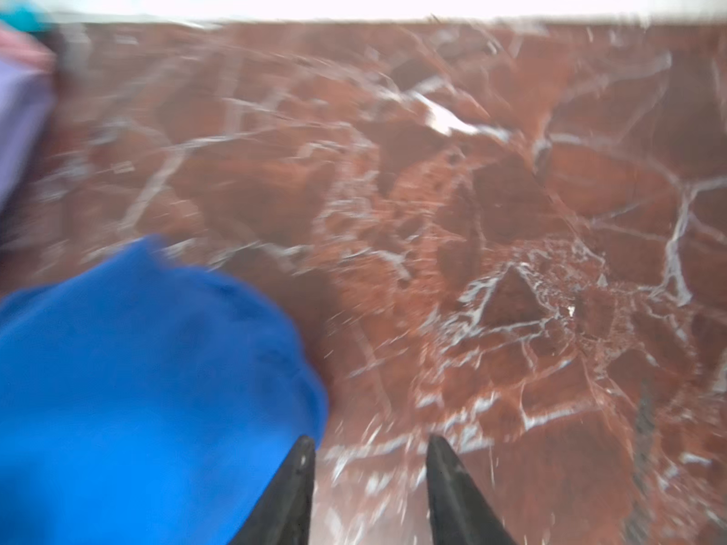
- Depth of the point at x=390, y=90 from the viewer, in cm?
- Roughly 26.1 centimetres
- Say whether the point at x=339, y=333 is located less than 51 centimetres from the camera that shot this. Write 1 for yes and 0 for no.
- 1
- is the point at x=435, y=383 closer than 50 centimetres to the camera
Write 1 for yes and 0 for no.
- 1
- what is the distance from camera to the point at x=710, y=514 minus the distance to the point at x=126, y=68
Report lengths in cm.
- Roughly -13.4 centimetres
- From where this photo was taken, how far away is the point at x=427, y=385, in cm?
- Roughly 20.1 centimetres
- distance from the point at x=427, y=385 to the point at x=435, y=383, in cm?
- Roughly 0.6 centimetres
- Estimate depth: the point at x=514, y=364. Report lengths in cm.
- Roughly 19.8 centimetres
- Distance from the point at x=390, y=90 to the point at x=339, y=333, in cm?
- Roughly 19.5 centimetres
